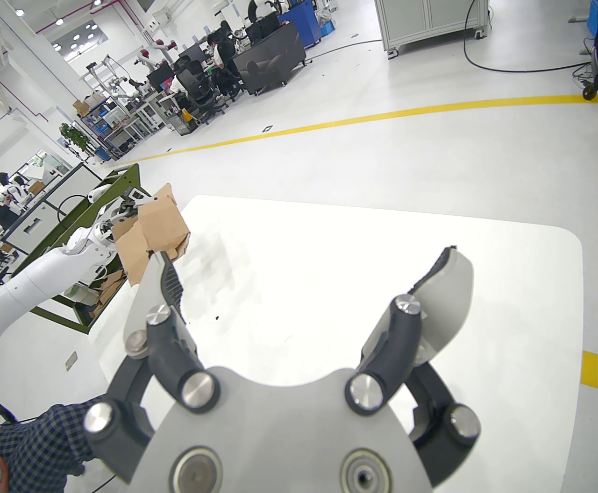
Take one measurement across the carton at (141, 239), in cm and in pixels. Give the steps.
Actual span ≈ 14.9 cm
Edges: (119, 254), (180, 215)
Apparent span = √((180 - 119)² + (254 - 215)²) = 72 px
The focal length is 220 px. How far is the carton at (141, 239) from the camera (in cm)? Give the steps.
Depth = focal length · actual span / apparent span = 220 · 14.9 / 72 = 45.5 cm
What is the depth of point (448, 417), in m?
0.06
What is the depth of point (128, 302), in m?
0.64
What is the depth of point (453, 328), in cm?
7.3
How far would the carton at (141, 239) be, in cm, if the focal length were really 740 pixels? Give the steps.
Depth = focal length · actual span / apparent span = 740 · 14.9 / 72 = 153.1 cm
